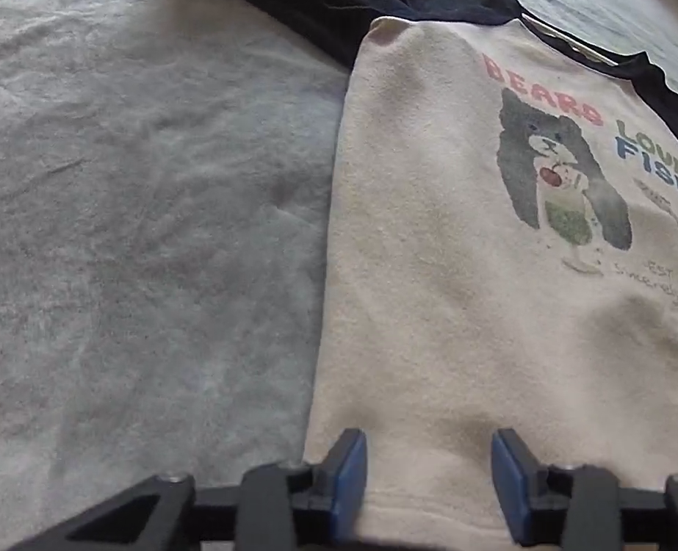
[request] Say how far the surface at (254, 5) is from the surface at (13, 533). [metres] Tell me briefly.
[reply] About 0.315 m apart.
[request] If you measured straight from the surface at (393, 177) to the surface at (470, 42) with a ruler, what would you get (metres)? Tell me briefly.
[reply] Somewhere around 0.167 m.
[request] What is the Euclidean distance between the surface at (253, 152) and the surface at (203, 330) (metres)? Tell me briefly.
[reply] Roughly 0.093 m in a straight line.
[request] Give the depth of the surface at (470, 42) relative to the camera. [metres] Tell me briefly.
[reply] 0.350 m.
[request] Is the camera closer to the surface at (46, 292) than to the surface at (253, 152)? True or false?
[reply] true
